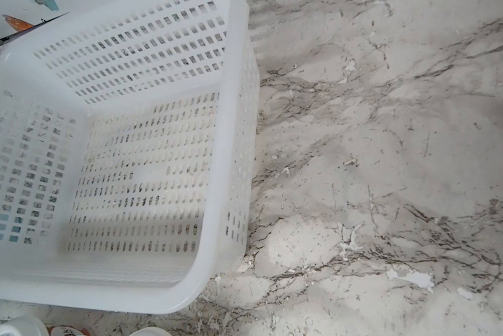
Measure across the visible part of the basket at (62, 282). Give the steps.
Actual size ~ 26.5 cm
Edges: (80, 307), (105, 2)
Size in pixels = sqrt((105 - 80)**2 + (307 - 2)**2) = 306 px
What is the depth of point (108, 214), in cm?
37.2
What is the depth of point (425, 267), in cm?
22.8
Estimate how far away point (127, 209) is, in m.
0.362
